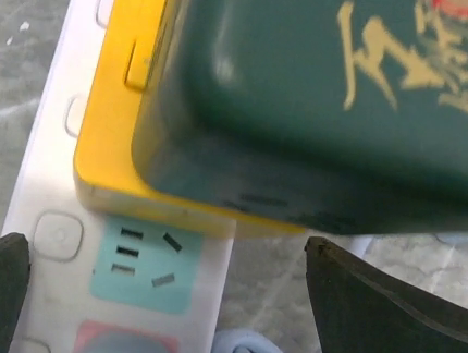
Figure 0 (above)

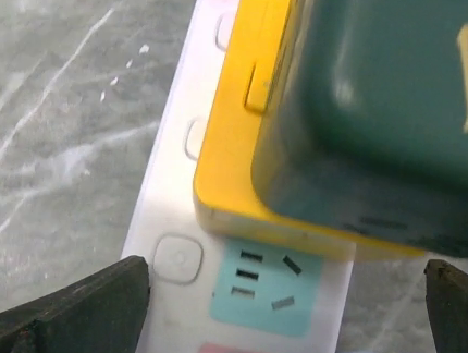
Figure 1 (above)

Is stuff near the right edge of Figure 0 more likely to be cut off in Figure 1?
yes
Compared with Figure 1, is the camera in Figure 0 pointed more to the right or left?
right
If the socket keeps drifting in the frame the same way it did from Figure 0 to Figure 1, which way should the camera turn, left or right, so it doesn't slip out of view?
right
